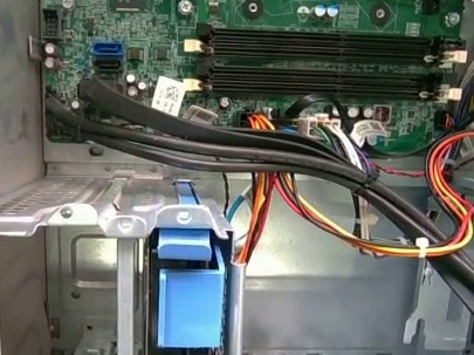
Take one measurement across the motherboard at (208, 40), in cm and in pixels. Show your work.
Physical span ≈ 23.9 cm
Opposite edges: (42, 40), (459, 40)
Span in pixels = 459 − 42 = 417 px
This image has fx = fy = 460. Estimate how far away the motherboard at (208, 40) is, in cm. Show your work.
Depth = focal length × physical span / span in pixels = 460 × 23.9 / 417 = 26.4 cm
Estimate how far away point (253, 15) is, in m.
0.263
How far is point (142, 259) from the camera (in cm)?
15.2
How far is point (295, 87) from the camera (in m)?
0.268
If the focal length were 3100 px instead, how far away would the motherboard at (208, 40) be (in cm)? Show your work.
Depth = focal length × physical span / span in pixels = 3100 × 23.9 / 417 = 177.7 cm
